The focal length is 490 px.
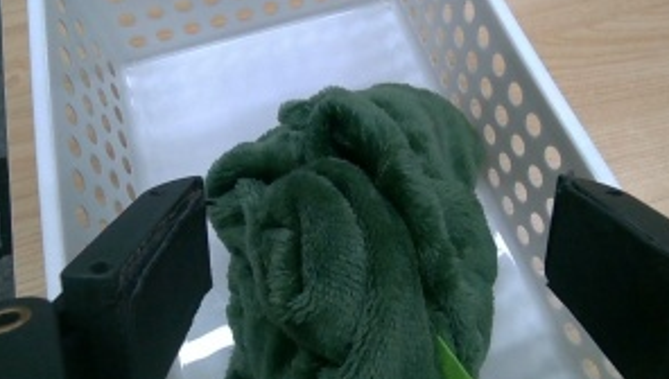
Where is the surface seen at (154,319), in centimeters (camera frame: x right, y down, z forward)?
(-2.7, 2.0, 7.4)

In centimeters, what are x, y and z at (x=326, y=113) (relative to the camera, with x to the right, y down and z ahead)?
(-0.3, -2.5, 15.9)

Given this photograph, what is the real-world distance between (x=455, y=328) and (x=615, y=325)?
0.069 metres

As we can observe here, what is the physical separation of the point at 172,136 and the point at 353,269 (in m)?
0.156

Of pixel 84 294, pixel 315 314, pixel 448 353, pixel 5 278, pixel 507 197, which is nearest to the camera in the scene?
pixel 84 294

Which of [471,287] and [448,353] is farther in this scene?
[471,287]

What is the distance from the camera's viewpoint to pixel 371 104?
164mm

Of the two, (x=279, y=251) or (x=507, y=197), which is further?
(x=507, y=197)

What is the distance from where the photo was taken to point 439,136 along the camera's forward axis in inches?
7.86

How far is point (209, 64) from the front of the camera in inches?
10.14

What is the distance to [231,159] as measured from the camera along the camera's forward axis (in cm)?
16.3

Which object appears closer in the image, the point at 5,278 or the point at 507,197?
the point at 507,197

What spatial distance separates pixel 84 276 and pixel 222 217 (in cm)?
10.2

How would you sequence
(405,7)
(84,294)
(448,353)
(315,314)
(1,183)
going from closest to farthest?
1. (84,294)
2. (315,314)
3. (448,353)
4. (405,7)
5. (1,183)

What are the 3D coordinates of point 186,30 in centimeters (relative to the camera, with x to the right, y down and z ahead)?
(-7.6, -8.2, 25.0)

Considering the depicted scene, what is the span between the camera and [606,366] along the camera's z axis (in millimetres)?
175

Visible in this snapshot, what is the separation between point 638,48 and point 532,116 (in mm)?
139

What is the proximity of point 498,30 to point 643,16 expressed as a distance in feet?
0.494

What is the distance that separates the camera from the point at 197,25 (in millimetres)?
249

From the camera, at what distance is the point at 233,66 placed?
0.257m

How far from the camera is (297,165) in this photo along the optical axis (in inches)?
6.24

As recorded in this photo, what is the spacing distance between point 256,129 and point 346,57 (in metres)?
0.063

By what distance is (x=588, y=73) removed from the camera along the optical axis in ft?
0.849
